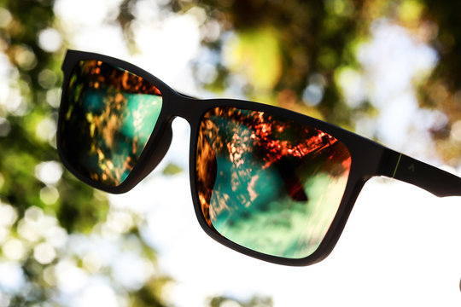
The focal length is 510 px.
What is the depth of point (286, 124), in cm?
16.7
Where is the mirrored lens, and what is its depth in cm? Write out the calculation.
Position in the image: (268, 181)
Edges: (200, 131), (329, 223)
Span in the image = √((329 − 200)² + (223 − 131)²) = 158 px
True span ≈ 5.4 cm
Distance = focal length × true span ÷ span in the image = 510 × 5.4 ÷ 158 = 17.4 cm
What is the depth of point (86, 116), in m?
0.213
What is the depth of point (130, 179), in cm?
20.5
